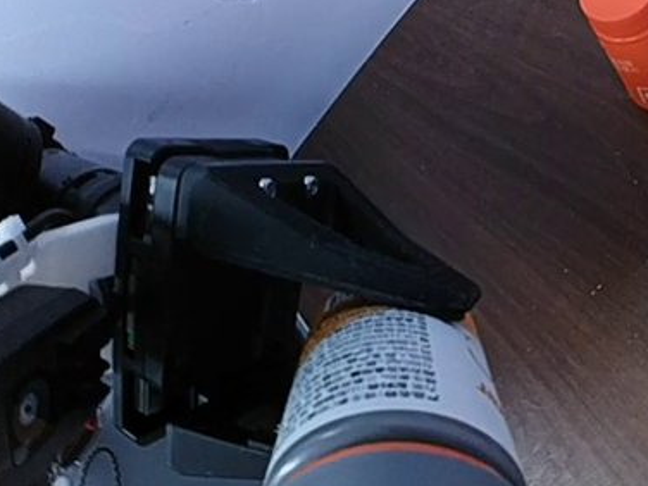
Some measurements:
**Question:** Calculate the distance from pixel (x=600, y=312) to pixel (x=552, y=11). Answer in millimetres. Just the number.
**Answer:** 283

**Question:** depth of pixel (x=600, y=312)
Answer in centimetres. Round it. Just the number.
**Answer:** 35

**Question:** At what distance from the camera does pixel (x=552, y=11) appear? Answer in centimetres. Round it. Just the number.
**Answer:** 47

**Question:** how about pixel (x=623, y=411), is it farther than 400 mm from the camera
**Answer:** no

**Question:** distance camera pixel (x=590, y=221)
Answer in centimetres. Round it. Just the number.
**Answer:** 38

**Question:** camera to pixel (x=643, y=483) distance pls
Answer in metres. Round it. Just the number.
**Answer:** 0.29

